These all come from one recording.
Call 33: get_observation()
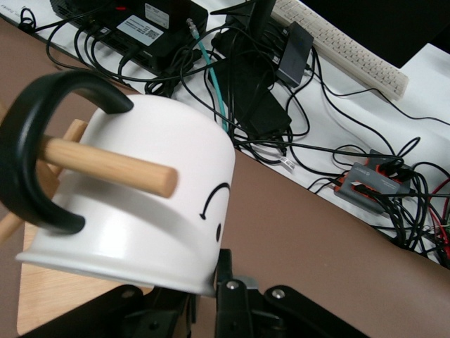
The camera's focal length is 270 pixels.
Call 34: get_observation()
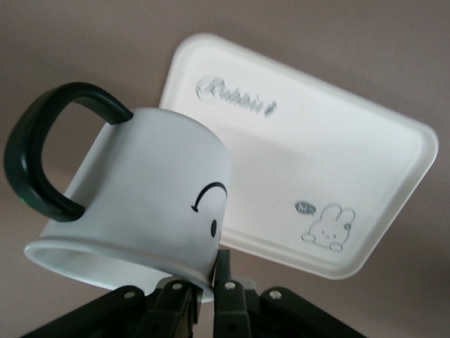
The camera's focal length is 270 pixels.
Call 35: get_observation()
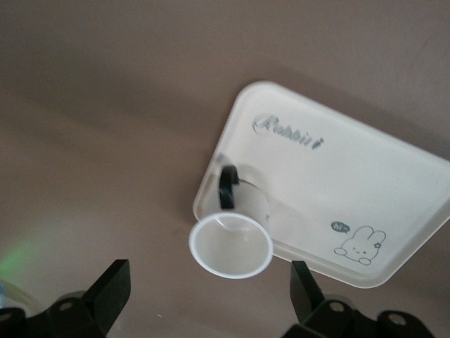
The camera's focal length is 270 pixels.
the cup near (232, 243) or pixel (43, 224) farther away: pixel (43, 224)
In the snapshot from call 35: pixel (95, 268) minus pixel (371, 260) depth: 82 millimeters
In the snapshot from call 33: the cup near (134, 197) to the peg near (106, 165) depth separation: 27 millimeters
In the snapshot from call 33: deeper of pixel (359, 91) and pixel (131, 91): pixel (359, 91)
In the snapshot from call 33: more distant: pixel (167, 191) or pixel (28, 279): pixel (28, 279)
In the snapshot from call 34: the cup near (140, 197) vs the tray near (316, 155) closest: the cup
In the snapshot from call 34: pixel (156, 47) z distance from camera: 278 millimeters
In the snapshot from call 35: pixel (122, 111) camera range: 346 millimeters
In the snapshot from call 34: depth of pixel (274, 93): 290 millimeters
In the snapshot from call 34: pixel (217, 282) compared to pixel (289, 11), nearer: pixel (217, 282)
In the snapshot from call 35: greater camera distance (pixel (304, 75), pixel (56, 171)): pixel (56, 171)
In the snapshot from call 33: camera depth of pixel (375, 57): 692 millimeters
